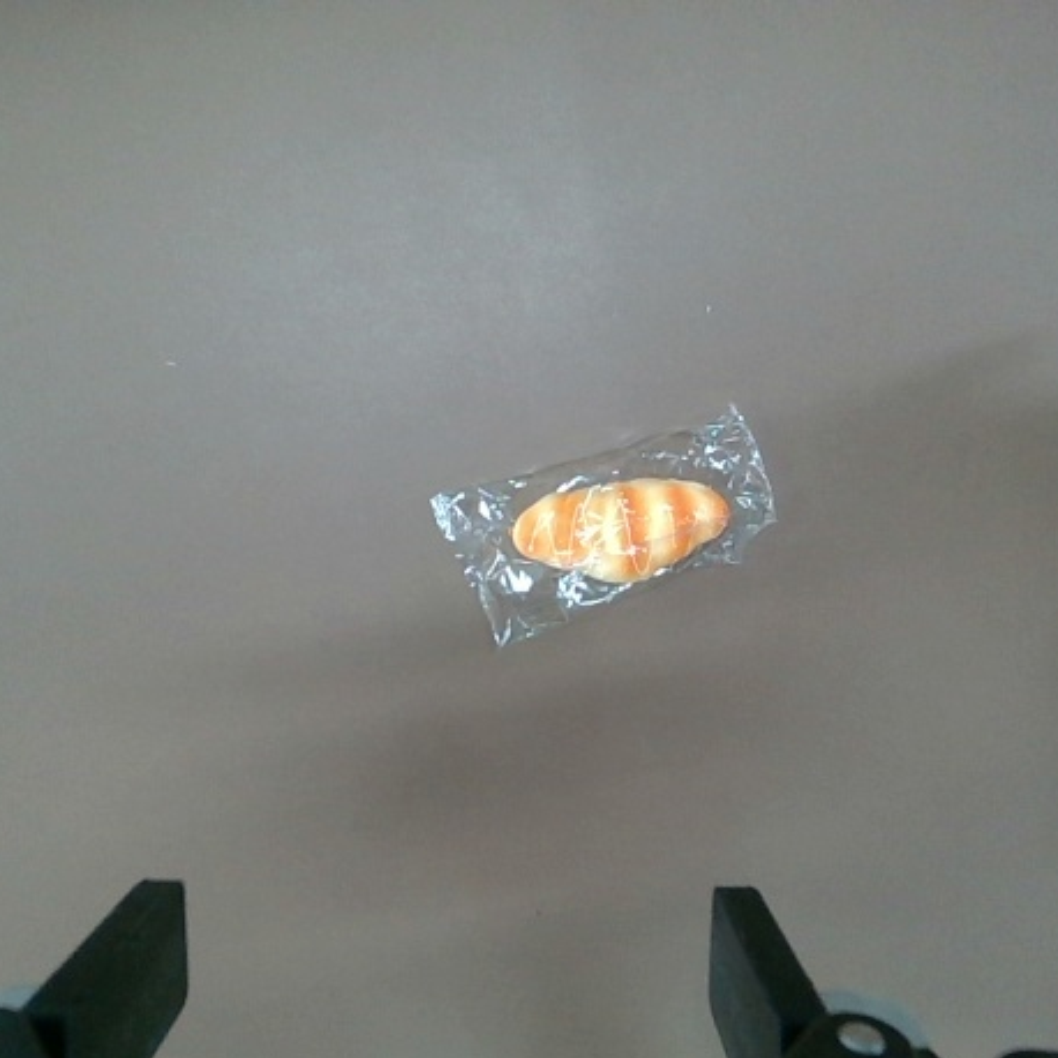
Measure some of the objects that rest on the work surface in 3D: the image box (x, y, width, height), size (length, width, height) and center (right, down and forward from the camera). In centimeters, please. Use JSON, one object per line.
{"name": "plastic wrapped bread roll", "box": [432, 407, 342, 238], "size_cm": [20.6, 10.3, 2.7], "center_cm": [5.3, 0.0, 56.8]}

